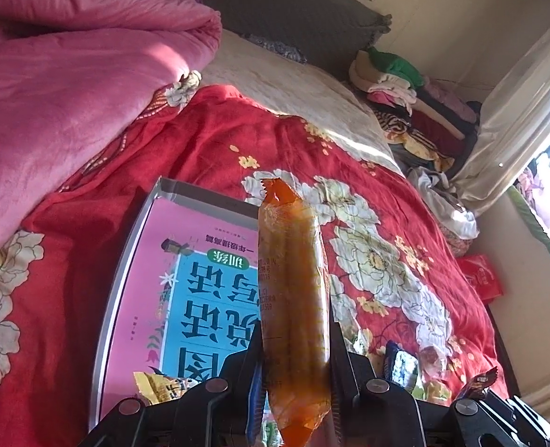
distance camera the metal tray at <118, 291>

240 millimeters.

From this vantage point, how far off is the orange snack pack at <293, 309>?

About 97 millimeters.

Nearer to camera: the spot at pixel <335, 340>, or the spot at pixel <323, 103>?

The closer one is the spot at pixel <335, 340>.

